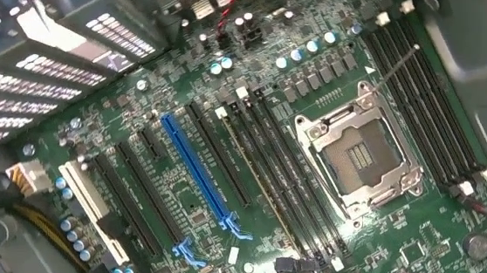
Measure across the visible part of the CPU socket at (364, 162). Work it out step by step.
Physical size ≈ 8.3 cm
Edges: (336, 109), (385, 202)
Apparent size = √((385 − 336)² + (202 − 109)²) = 105 px
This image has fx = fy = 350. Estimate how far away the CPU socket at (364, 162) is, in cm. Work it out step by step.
Distance = focal length × physical size / apparent size = 350 × 8.3 / 105 = 27.7 cm
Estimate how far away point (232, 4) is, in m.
0.251
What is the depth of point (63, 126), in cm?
26.2
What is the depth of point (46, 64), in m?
0.182
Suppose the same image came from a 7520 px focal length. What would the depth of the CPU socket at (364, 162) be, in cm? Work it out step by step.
Distance = focal length × physical size / apparent size = 7520 × 8.3 / 105 = 594.4 cm
